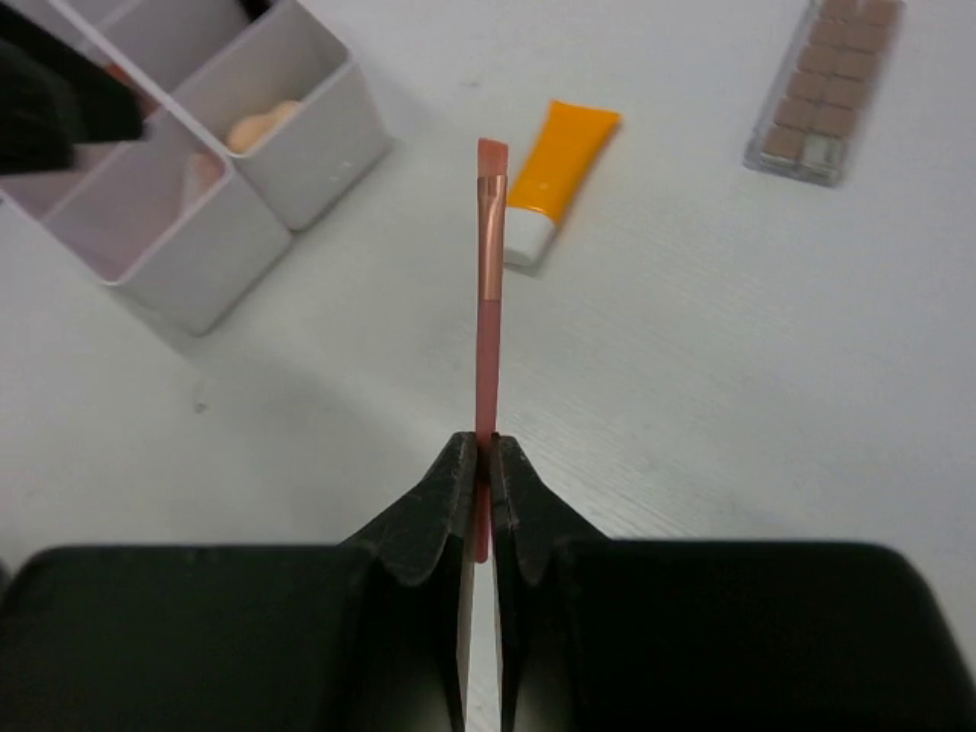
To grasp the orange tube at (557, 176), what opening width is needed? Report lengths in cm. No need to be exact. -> 3 centimetres
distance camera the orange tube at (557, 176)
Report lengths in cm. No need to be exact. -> 34 centimetres
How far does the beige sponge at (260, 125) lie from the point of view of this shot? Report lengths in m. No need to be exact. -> 0.34 metres
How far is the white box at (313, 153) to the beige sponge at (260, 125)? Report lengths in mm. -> 32 millimetres
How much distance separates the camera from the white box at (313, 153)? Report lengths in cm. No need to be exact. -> 35 centimetres
